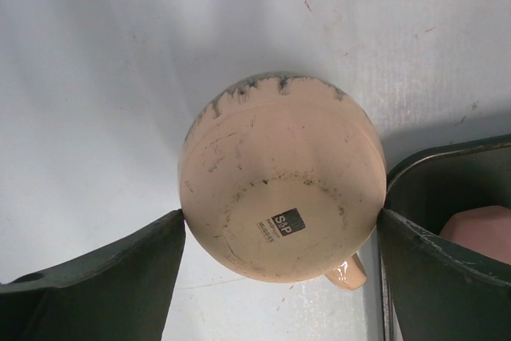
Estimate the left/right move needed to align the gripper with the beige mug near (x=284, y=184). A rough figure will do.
1 mm right
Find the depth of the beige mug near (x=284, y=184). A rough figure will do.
117 mm
